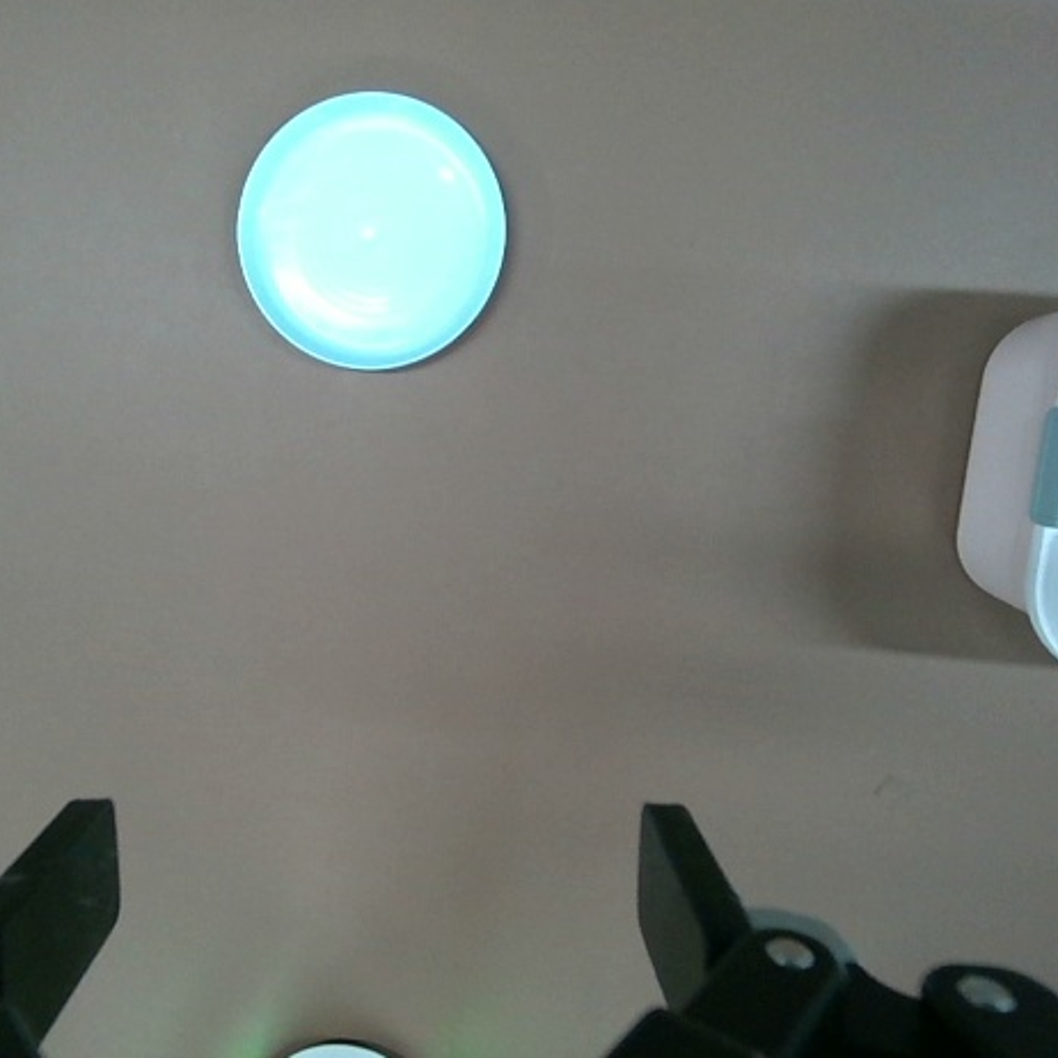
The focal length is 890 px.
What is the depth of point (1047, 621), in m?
0.487
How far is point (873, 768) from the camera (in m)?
0.658
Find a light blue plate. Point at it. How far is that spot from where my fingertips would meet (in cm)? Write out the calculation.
Where the fingertips would meet: pixel (377, 853), depth ≈ 16.4 cm
Light blue plate: pixel (372, 216), depth ≈ 61.4 cm
Ahead = object depth − fingertip depth = 61.4 − 16.4 = 45.0 cm
Right of the fingertips ≈ -3.2 cm
Down from the fingertips ≈ -27.1 cm
Straight-line distance = √(ahead² + right² + down²) = √(45.0² + (-3.2)² + (-27.1)²) = 52.6 cm
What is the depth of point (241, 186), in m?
0.625
